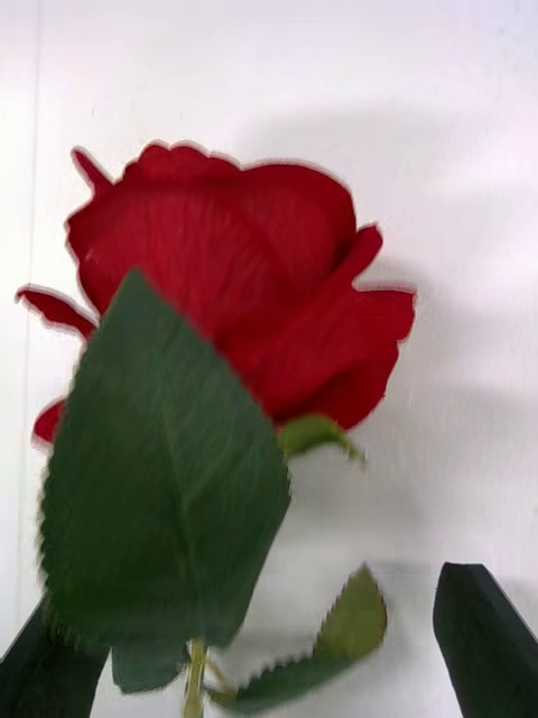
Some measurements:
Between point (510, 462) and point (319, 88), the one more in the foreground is point (510, 462).
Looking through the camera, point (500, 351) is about 11.2 centimeters away.
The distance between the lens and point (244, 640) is 12.8 centimeters.
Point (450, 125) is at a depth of 12.3 centimeters.
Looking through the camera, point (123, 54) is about 17.2 centimeters away.
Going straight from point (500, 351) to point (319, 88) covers 9.8 centimeters.
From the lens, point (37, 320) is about 17.3 centimeters away.
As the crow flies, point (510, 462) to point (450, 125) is 9.3 centimeters.
